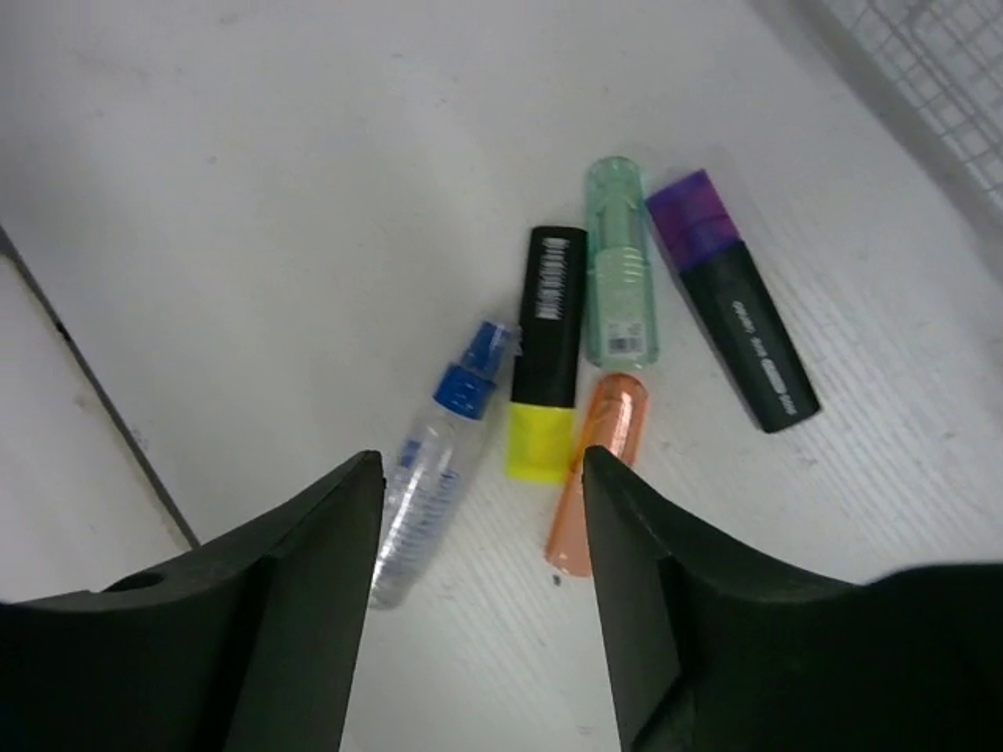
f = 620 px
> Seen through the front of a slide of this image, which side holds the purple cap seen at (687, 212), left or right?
right
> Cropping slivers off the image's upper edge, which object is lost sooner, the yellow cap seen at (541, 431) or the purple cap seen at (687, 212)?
the purple cap
